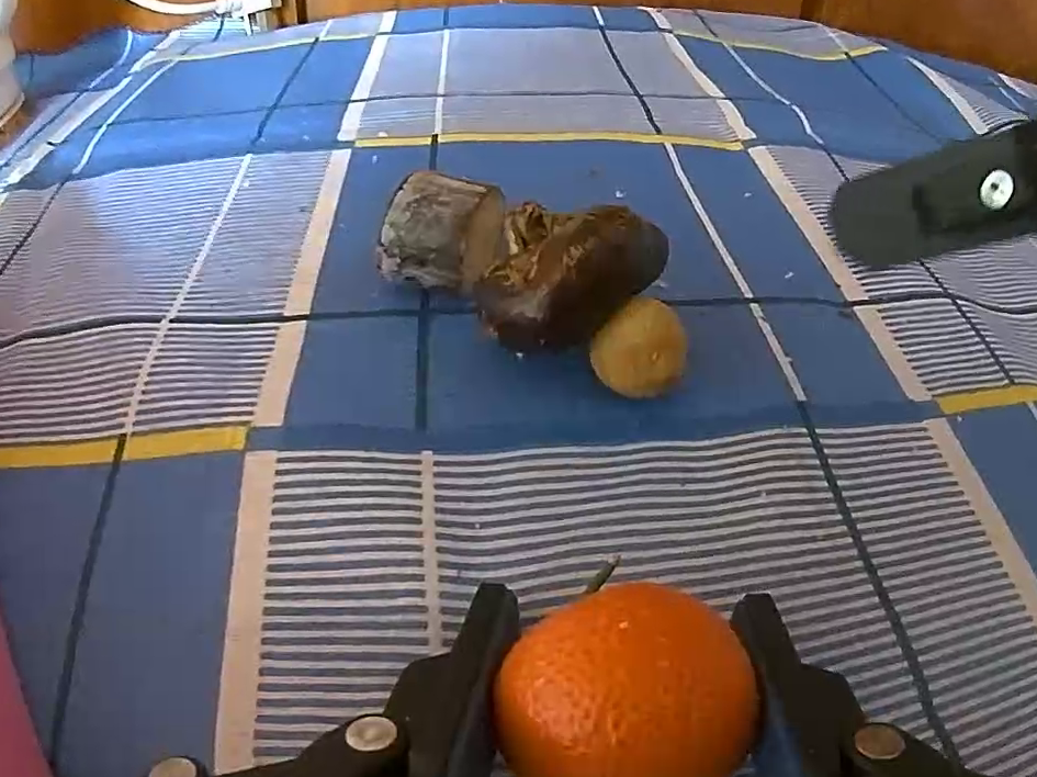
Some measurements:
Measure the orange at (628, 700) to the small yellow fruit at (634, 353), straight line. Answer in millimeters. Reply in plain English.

My estimate is 91 millimeters.

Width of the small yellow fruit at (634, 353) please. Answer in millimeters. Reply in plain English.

I'd say 23 millimeters.

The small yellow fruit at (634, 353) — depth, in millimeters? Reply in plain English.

Approximately 155 millimeters.

